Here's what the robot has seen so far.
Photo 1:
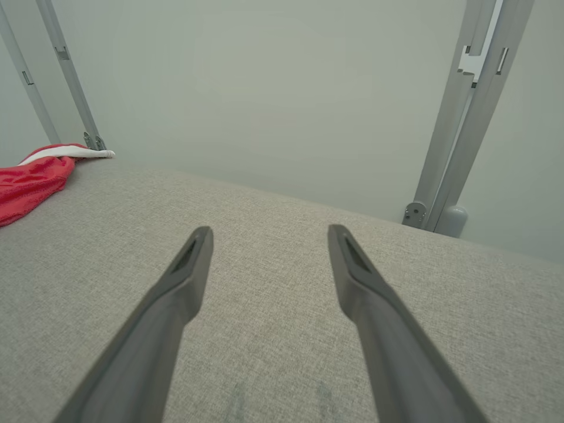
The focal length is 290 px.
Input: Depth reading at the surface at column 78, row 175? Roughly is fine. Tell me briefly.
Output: That's 42 centimetres.
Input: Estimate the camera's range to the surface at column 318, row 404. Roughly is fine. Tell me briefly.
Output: About 16 centimetres.
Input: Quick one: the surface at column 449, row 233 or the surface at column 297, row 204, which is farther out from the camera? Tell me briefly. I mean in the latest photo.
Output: Looks like the surface at column 449, row 233.
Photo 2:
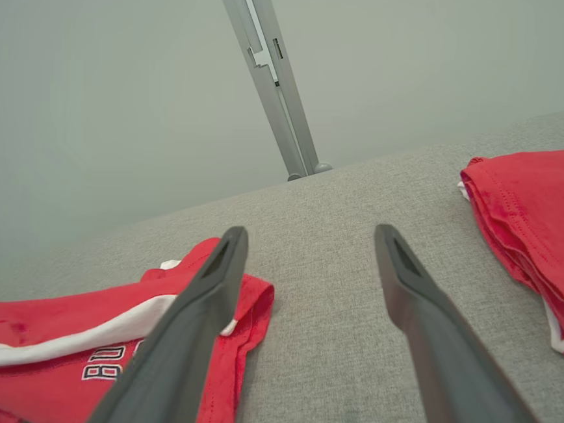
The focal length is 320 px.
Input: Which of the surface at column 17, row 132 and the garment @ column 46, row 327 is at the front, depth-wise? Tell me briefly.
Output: The garment @ column 46, row 327 is closer to the camera.
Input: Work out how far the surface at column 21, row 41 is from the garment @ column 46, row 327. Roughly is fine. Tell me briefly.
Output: I get 64 centimetres.
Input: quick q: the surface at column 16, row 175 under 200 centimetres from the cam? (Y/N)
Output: Y.
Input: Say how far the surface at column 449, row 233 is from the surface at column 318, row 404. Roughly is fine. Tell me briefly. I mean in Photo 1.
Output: roughly 51 centimetres
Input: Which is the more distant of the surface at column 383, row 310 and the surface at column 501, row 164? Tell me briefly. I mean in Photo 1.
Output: The surface at column 501, row 164, it's more distant.
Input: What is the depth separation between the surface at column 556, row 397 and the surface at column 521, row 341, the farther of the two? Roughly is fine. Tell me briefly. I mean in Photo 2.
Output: The gap is 2 centimetres.
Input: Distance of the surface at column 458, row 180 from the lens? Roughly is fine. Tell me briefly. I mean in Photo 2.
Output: Looks like 29 centimetres.
